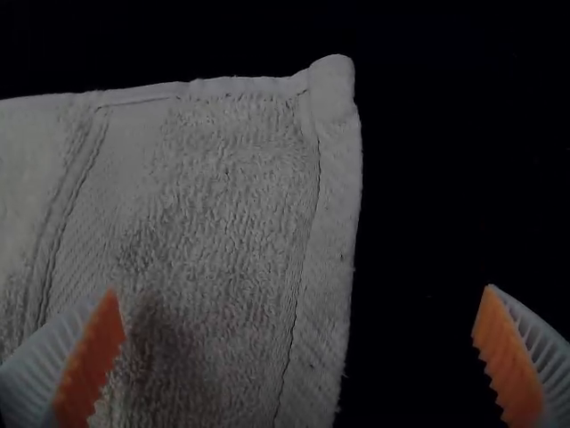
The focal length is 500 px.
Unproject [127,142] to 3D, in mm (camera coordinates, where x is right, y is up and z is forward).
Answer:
(-51, 25, 146)

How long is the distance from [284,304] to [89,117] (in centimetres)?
9.6

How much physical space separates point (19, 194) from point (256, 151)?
0.086 meters

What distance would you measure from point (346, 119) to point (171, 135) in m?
0.053

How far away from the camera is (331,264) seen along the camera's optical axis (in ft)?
0.390

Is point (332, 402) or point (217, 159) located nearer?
point (332, 402)

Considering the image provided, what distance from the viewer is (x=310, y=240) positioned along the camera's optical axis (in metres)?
0.123

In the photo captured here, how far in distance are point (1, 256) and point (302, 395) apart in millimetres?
107

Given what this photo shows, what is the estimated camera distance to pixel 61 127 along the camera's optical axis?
15.5cm

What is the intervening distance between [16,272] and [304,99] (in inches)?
4.14

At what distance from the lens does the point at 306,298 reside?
11.6cm

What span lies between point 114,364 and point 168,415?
0.020 meters

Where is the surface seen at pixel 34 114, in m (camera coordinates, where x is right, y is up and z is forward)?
(-0.100, 0.042, 0.162)

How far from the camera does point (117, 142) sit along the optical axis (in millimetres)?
147

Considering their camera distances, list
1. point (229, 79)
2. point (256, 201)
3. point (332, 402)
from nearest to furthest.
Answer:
1. point (332, 402)
2. point (256, 201)
3. point (229, 79)

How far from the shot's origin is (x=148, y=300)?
122 mm

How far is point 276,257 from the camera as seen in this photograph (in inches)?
4.82

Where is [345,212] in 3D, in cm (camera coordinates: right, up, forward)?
(1.3, 0.3, 12.4)

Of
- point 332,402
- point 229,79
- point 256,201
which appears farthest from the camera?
point 229,79

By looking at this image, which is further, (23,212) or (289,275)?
(23,212)

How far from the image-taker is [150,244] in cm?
12.9

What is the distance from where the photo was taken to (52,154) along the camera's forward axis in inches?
5.91

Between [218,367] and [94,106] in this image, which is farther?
[94,106]
